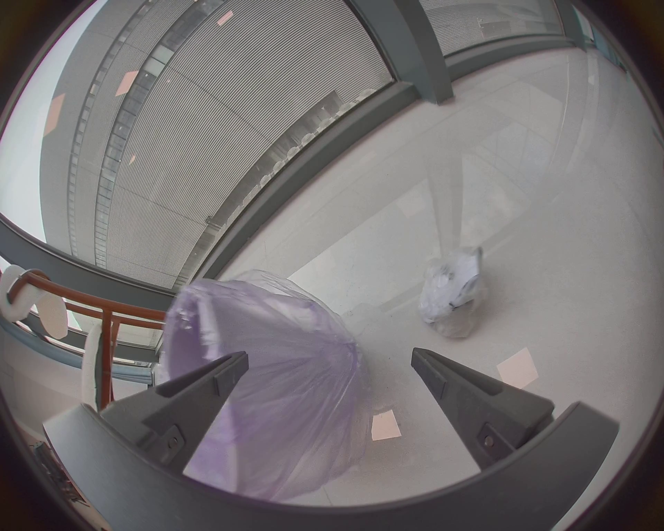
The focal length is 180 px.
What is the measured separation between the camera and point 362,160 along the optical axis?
40.3cm

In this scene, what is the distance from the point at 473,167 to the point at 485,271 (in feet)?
0.632

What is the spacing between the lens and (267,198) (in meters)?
0.522

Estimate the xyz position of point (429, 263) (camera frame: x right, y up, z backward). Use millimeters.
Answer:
(152, 4, -257)

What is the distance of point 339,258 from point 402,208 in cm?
15.4

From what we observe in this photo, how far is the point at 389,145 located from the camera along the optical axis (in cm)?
36.7

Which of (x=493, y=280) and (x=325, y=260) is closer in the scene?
(x=493, y=280)

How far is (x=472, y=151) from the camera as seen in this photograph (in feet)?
0.815

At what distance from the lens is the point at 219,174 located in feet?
1.544

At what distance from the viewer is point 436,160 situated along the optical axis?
290 millimetres

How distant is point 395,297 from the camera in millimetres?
276

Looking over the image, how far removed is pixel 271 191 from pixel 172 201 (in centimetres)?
36.4

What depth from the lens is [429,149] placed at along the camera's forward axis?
0.305m

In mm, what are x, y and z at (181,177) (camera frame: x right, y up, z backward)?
(-470, 277, -425)

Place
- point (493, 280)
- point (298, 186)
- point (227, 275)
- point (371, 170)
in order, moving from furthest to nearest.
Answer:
point (227, 275) > point (298, 186) > point (371, 170) > point (493, 280)

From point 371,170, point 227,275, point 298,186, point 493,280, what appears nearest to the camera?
point 493,280

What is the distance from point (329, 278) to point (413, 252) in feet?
0.548

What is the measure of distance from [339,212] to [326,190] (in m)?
0.092

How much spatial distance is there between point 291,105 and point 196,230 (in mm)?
553

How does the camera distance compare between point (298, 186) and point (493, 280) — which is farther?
point (298, 186)

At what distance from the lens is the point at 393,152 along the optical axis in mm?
356

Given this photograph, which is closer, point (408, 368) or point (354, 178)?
point (408, 368)

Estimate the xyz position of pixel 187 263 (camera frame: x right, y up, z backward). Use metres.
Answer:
(-0.672, 0.011, -0.703)
